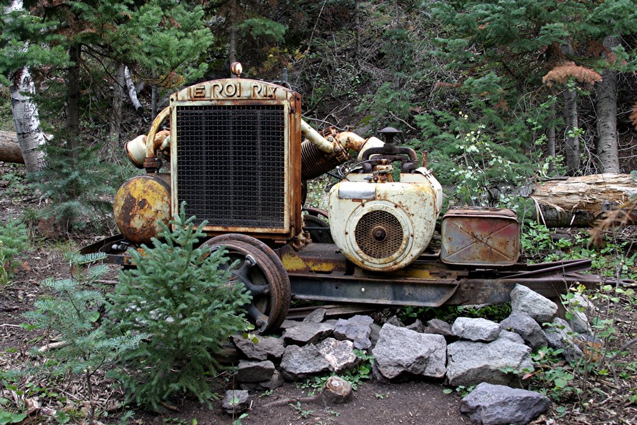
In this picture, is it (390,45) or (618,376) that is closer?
(618,376)

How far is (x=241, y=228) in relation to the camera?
191 inches

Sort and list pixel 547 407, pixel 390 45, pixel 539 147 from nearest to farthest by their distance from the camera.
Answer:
1. pixel 547 407
2. pixel 539 147
3. pixel 390 45

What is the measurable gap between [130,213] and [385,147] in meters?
2.30

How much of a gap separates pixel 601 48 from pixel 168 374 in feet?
21.8

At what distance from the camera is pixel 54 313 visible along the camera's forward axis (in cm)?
356

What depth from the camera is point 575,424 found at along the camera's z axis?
11.2ft

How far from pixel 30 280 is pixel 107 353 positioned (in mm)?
3280

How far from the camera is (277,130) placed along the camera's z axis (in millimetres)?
4707

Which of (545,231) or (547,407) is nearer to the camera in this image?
(547,407)

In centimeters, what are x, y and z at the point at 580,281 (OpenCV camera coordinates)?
(211, 55, 456)

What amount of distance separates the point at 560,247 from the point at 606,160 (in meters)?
2.47

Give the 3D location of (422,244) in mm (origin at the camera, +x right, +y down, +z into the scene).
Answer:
(832, 260, 4559)

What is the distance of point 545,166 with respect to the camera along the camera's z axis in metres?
6.51

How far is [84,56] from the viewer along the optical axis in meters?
8.98

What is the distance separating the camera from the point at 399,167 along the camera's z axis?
7207 mm

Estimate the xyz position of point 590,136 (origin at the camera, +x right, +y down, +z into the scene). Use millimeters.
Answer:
(4258, -1187, 8883)

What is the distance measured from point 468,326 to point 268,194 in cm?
192

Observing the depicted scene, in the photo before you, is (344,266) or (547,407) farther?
(344,266)

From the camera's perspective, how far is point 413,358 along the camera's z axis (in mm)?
3980

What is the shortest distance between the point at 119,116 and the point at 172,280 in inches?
289

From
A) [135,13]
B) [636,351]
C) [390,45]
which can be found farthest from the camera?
[390,45]

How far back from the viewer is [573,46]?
7.60 metres
